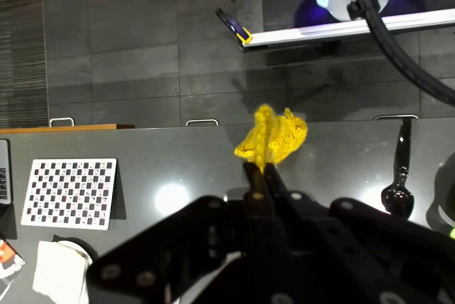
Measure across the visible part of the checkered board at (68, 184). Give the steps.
Actual size ≈ 20.4 cm
Opposite edges: (66, 227), (70, 159)
Size in the image = √((70 − 66)² + (227 − 159)²) = 68 px
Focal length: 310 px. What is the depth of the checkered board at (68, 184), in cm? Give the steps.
Depth = focal length × actual size ÷ size in the image = 310 × 20.4 ÷ 68 = 93.0 cm
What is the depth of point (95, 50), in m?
1.985
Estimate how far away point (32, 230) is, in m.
1.018
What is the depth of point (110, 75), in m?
1.971
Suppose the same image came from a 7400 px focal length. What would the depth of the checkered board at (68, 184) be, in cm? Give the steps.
Depth = focal length × actual size ÷ size in the image = 7400 × 20.4 ÷ 68 = 2220.0 cm
